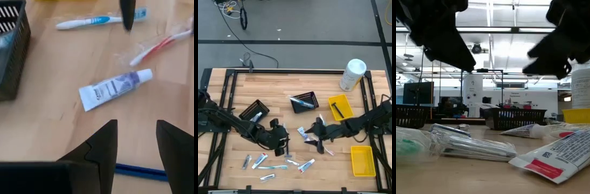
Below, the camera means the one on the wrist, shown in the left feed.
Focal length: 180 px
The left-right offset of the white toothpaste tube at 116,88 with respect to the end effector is 0.018 meters to the left.
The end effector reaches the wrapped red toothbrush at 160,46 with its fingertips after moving 0.049 meters to the right, 0.040 meters up and 0.186 meters forward.
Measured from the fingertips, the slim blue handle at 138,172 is 0.100 meters away.
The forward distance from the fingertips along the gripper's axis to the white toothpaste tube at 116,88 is 0.121 meters.
